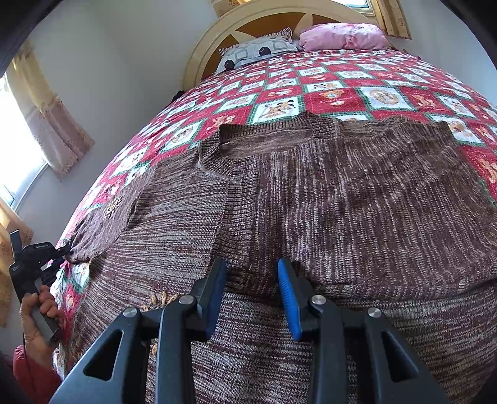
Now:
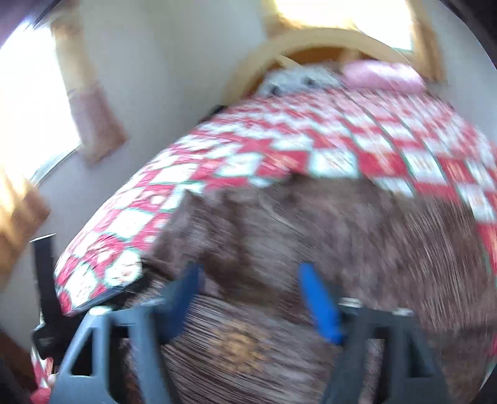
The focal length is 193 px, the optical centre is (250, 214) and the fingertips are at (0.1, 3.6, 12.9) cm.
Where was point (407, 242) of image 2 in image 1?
[370, 171]
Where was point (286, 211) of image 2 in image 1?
[215, 163]
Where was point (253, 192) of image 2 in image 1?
[188, 155]
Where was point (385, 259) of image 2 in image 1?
[338, 196]
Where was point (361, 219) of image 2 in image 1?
[302, 153]
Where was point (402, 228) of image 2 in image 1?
[358, 156]
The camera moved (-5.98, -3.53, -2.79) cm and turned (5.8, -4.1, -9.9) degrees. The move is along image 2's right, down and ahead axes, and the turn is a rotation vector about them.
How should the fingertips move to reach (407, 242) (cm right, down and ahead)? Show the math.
In image 1: (370, 171)
Lens distortion: too large to triangulate
Estimated depth ≈ 14.9 cm
Right of the camera ≈ 16.4 cm
Down from the camera ≈ 3.0 cm
Offset = (right, down, depth) - fingertips = (16.4, 3.0, 14.9) - (0.1, 3.6, 12.9) = (16.3, -0.6, 2.0) cm
Would closing now pinch that exact spot? no
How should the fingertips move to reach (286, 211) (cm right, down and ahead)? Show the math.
In image 1: (215, 163)
Lens distortion: small
Without the rotation = (215, 163) rotated by (-5.8, 4.1, 9.9) degrees = (237, 180)
Disparity in x = 237 - 286 = -49 px
Pixels from centre = 237 - 250 = -13 px
Depth = (focal length · move right - pixels from centre · move ahead) / disparity = (193 · (-5.98) - (-13) · (-2.79)) / (-49) = (-1154.14 - 36.27) / (-49) = -1190.41 / (-49) = 24.3 cm
Right of the camera = (x - centre x) · depth / focal length = (286 - 250) · 24.3 / 193 = 4.5 cm
Down from the camera = (y - centre y) · depth / focal length = (211 - 214) · 24.3 / 193 = -0.4 cm
Offset = (right, down, depth) - fingertips = (4.5, -0.4, 24.3) - (0.1, 3.6, 12.9) = (4.4, -4.0, 11.4) cm
Would closing now pinch that exact spot? no
